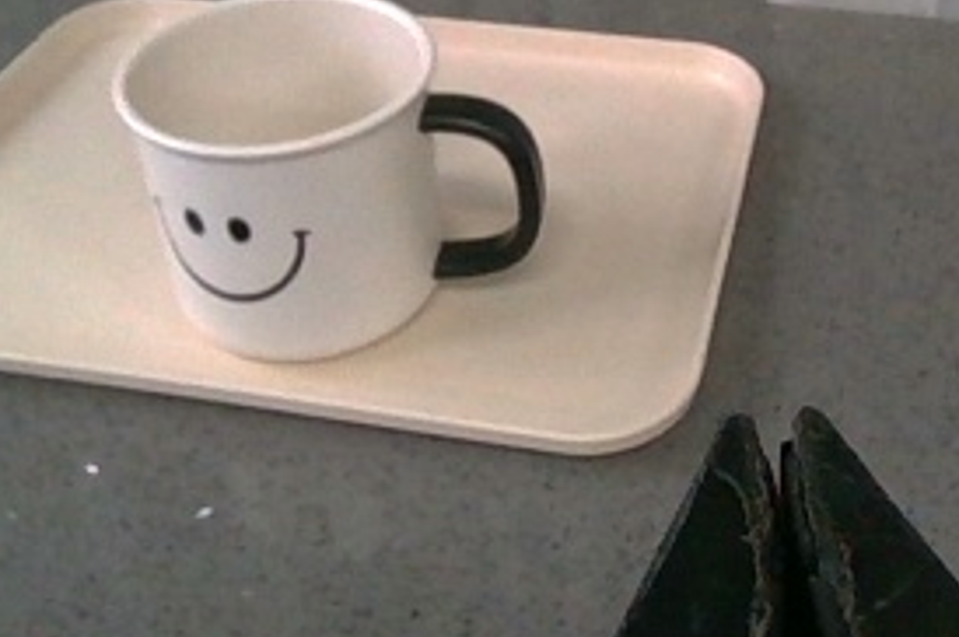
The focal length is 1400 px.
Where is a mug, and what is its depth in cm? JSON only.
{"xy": [278, 110], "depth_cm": 46.6}
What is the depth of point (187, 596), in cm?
36.7
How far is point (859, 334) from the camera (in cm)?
45.1
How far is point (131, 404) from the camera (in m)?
0.42
